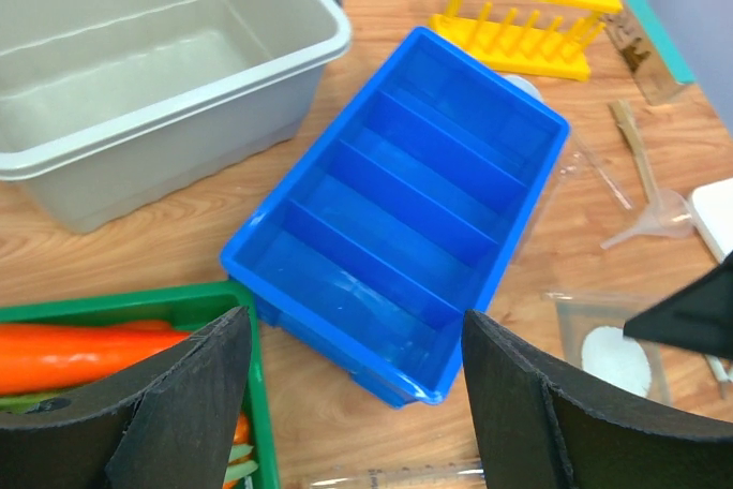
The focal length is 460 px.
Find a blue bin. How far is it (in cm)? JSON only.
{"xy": [369, 213], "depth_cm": 47.9}
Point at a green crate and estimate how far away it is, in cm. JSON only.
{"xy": [189, 306], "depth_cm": 35.8}
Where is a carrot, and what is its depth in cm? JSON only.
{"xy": [2, 358], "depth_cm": 28.4}
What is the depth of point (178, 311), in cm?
36.1
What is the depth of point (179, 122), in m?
0.329
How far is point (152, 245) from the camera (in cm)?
41.7
